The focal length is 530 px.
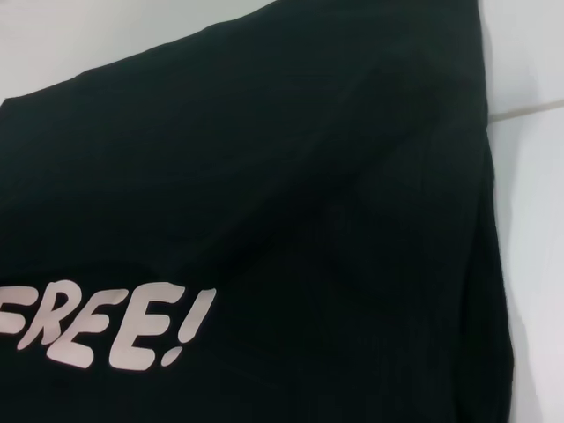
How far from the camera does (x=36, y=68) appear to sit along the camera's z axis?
2.249 ft

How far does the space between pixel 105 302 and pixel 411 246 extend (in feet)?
0.641

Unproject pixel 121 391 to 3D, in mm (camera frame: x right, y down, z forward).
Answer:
(-89, 95, 287)

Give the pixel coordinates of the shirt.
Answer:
(263,175)

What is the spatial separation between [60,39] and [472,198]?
2.097 ft

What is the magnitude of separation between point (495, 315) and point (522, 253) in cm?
3.5

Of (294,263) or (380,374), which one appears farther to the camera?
(294,263)

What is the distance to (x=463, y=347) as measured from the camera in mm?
229

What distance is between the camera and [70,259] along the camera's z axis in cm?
38.1

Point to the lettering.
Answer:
[103, 324]

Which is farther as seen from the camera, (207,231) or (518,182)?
(207,231)

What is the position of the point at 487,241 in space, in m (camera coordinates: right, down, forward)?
(0.094, 0.014, 0.253)

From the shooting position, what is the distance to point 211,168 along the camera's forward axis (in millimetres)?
369

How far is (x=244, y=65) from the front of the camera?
44.1 cm

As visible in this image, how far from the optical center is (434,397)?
0.218 metres

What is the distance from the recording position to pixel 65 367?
0.317 meters

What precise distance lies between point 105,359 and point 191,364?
6.2 cm

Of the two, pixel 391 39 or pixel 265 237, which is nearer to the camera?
pixel 265 237

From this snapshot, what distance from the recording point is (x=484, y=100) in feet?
0.982
